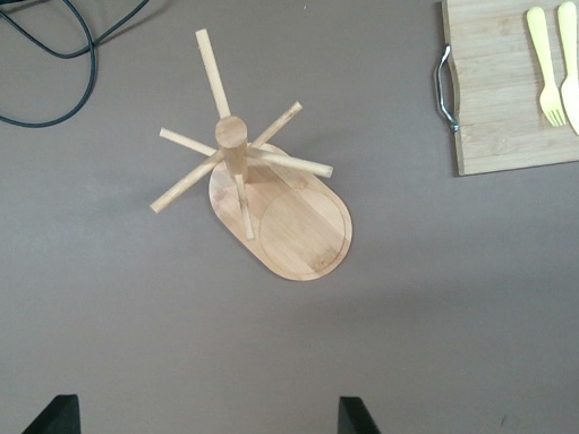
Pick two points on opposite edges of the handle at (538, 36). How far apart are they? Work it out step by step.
Actual size: about 9.8 cm
Edges: (534, 7), (545, 82)
Apparent size = sqrt((545 - 534)^2 + (82 - 7)^2) = 76 px
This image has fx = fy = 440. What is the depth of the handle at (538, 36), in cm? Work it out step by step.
Depth = focal length * actual size / apparent size = 440 * 9.8 / 76 = 56.7 cm
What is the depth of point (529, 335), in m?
0.62
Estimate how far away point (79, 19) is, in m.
0.60
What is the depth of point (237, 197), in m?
0.61
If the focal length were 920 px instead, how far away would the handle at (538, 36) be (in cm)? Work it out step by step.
Depth = focal length * actual size / apparent size = 920 * 9.8 / 76 = 118.6 cm
